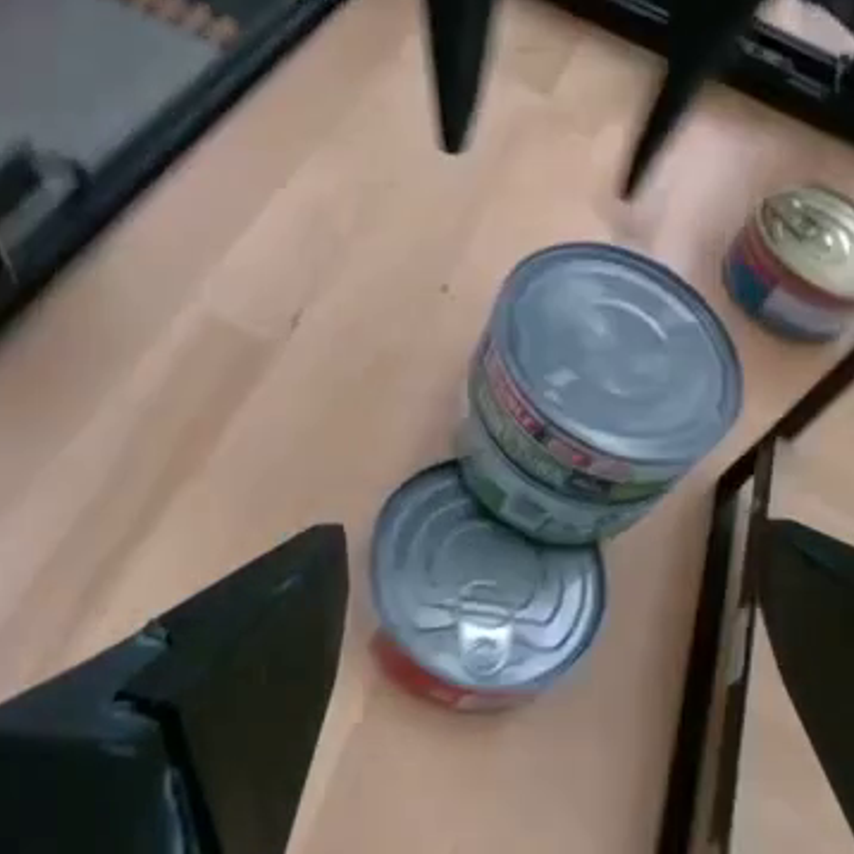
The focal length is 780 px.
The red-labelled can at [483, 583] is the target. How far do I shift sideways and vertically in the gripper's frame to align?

left: 1.0 centimetres and down: 8.7 centimetres

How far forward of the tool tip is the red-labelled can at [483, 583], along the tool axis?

13.5 centimetres

